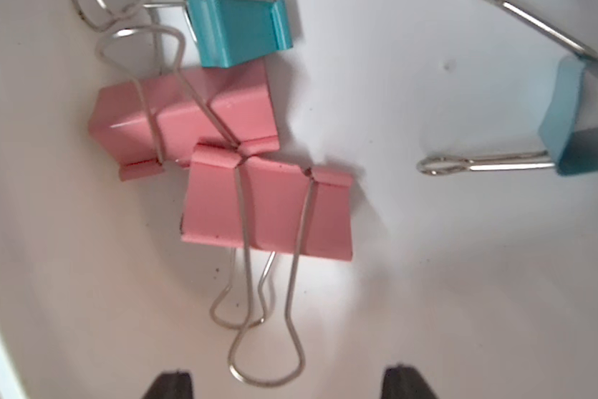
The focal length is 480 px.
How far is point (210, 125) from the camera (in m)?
0.142
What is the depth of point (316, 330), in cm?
16.2
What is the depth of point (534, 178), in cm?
16.3
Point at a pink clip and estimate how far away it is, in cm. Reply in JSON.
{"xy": [273, 182], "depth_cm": 14.7}
